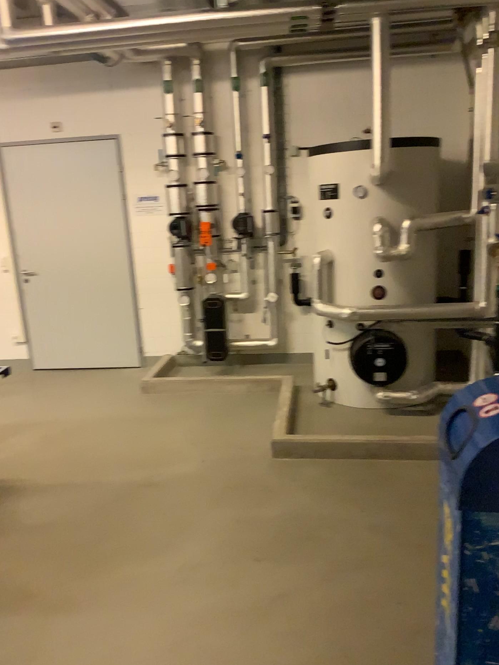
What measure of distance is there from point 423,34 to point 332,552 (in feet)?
10.6

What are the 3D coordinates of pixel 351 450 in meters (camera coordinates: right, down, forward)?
(0.63, 0.73, 3.57)

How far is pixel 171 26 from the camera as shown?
364cm

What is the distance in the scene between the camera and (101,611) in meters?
2.38

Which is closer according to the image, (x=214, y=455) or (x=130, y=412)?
(x=214, y=455)

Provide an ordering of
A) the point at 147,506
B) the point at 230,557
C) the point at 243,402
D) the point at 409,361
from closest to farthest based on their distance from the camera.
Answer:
1. the point at 230,557
2. the point at 147,506
3. the point at 409,361
4. the point at 243,402

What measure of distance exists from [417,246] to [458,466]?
8.62 feet

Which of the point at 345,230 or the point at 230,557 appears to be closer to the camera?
the point at 230,557

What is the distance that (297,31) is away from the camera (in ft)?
12.2

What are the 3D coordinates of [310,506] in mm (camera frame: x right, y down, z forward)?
(327, 930, 3063)

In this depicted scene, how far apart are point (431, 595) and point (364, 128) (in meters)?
2.84

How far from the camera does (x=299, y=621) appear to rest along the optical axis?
2.26 m

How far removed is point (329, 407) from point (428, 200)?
168 centimetres

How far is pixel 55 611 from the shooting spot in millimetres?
2392

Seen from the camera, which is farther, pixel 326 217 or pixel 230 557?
pixel 326 217

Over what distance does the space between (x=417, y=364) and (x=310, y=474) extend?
4.69ft

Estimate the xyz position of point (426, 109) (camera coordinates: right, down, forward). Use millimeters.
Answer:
(1297, -1637, 4175)

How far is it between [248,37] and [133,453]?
2917 millimetres

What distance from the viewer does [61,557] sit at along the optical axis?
2745mm

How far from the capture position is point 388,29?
3634 mm

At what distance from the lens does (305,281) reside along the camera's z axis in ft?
14.4

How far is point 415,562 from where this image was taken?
2554 mm

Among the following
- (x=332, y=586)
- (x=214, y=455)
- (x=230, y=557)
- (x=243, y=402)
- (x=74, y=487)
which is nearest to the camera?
(x=332, y=586)
